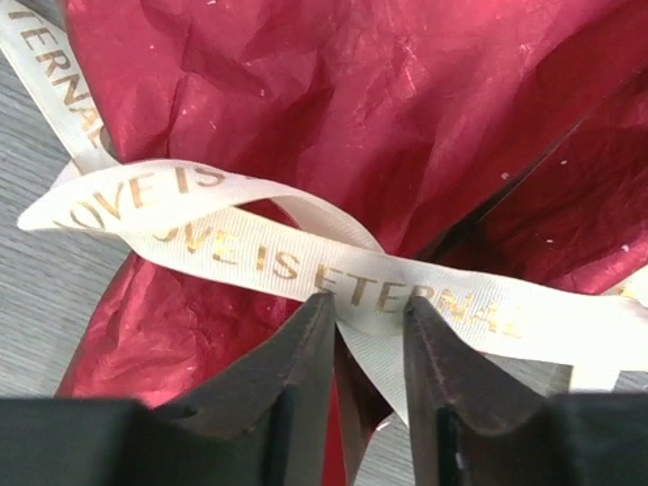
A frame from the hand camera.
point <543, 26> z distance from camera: 6 inches
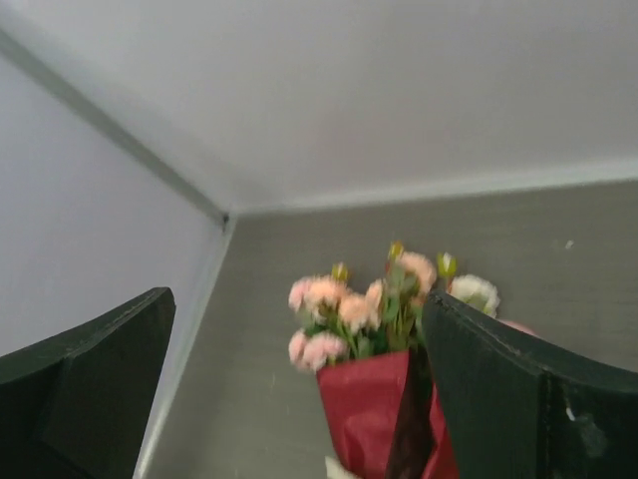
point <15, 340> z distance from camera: 29 inches
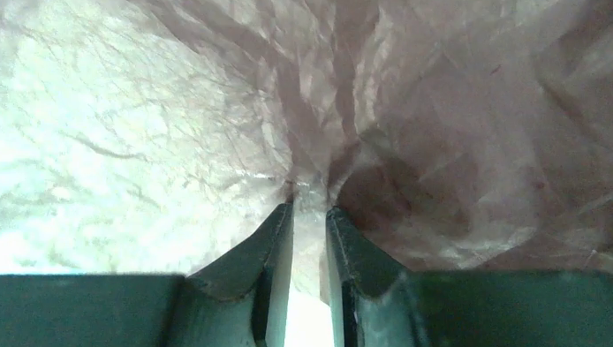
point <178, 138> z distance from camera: 5 inches
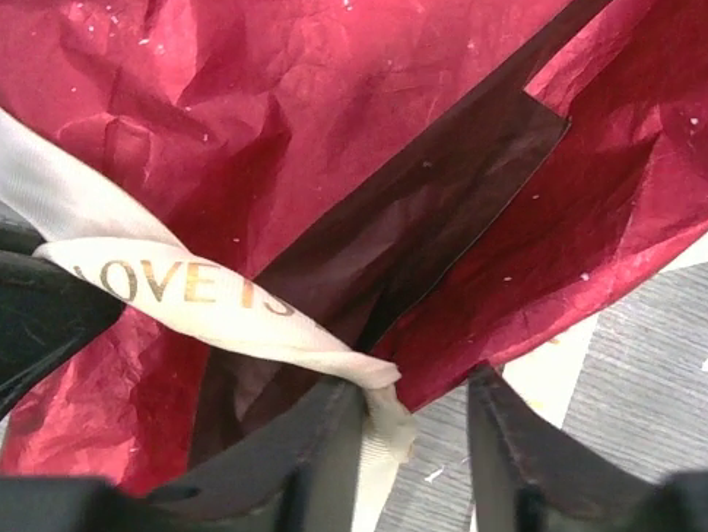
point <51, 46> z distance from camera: 6 inches
